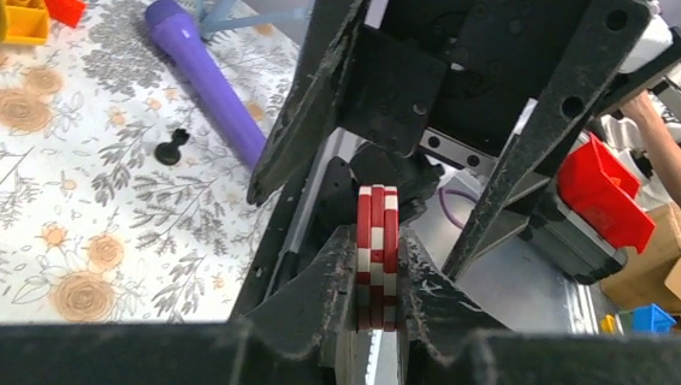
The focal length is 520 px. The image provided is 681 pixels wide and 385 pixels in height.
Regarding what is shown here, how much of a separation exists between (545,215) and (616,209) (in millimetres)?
117

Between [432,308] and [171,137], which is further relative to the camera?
[171,137]

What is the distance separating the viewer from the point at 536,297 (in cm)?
80.8

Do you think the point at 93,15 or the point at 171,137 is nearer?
the point at 171,137

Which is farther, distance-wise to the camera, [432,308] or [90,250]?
[90,250]

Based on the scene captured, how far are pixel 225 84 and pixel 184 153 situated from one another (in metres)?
0.09

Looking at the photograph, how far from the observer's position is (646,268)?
2405mm

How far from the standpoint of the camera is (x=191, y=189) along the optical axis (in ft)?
1.68

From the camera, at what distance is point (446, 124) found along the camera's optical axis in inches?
9.19

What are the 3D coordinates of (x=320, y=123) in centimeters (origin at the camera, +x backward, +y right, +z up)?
(-20.8, -0.8, 2.8)

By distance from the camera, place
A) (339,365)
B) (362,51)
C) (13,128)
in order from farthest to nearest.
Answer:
1. (13,128)
2. (362,51)
3. (339,365)

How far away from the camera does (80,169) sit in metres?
0.45

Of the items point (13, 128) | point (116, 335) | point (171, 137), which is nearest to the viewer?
point (116, 335)

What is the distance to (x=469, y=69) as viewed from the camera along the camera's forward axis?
0.686ft

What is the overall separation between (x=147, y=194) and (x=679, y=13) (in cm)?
69.3

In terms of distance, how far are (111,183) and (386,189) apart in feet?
1.27

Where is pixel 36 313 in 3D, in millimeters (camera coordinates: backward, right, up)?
(-375, -209, -83)

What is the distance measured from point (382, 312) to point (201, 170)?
43.6 cm

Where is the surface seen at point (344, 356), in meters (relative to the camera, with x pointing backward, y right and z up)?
(-0.094, 0.001, -0.029)

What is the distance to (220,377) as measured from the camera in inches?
1.47

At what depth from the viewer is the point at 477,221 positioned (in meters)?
0.17

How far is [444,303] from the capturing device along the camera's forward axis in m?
0.09

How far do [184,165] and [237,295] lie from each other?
5.52 inches
